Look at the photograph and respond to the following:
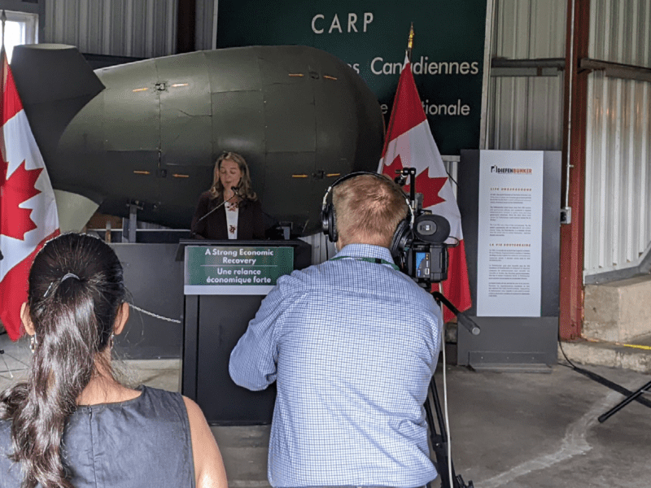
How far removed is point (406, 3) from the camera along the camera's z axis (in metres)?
9.06

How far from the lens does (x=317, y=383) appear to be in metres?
2.72

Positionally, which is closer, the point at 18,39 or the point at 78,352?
the point at 78,352

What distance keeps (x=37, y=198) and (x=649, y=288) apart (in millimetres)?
5294

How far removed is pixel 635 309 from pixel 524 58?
89.7 inches

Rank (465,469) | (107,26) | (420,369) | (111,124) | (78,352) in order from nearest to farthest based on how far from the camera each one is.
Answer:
1. (78,352)
2. (420,369)
3. (465,469)
4. (111,124)
5. (107,26)

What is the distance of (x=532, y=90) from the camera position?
898 cm

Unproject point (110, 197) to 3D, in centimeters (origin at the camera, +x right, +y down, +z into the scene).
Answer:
(-162, -35, 825)

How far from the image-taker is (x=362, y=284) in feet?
9.11

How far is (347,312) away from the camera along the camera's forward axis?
108 inches

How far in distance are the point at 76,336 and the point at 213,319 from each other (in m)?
4.14

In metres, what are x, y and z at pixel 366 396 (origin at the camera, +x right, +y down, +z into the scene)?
(0.10, 0.37, 2.70)

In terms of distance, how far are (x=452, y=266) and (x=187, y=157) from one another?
6.96 feet

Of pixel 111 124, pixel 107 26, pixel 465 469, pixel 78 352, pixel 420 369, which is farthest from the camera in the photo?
pixel 107 26

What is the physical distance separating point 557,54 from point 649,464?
12.7 feet

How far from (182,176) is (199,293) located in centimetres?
232

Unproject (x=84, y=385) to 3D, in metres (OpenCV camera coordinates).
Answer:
(-0.45, 0.26, 2.02)

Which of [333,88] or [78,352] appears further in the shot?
[333,88]

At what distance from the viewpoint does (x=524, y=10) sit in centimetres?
892

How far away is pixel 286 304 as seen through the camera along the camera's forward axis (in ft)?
9.20

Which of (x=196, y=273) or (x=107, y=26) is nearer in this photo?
(x=196, y=273)

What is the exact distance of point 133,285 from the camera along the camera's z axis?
7946 mm

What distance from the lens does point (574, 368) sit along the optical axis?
8.63 metres
